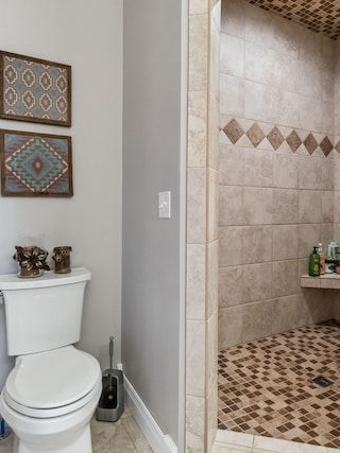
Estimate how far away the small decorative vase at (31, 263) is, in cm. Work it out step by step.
Endpoints: (12, 257), (47, 257)
True span ≈ 18.6 cm
Span in pixels = 47 - 12 = 35 px
Focal length ≈ 330 px
Distance from the camera = focal length * true span / span in pixels = 330 * 18.6 / 35 = 175.4 cm
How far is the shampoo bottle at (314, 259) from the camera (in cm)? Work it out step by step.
Endpoints: (314, 246), (313, 276)
True span ≈ 28.9 cm
Span in pixels = sqrt((314 - 313)^2 + (276 - 246)^2) = 30 px
Distance from the camera = focal length * true span / span in pixels = 330 * 28.9 / 30 = 317.9 cm
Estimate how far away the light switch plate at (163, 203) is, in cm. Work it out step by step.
Endpoints: (164, 191), (164, 218)
True span ≈ 12.7 cm
Span in pixels = 218 - 191 = 27 px
Distance from the camera = focal length * true span / span in pixels = 330 * 12.7 / 27 = 155.2 cm
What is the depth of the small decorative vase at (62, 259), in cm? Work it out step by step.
Endpoints: (62, 246), (62, 274)
True span ≈ 15.8 cm
Span in pixels = 274 - 246 = 28 px
Distance from the camera = focal length * true span / span in pixels = 330 * 15.8 / 28 = 186.2 cm
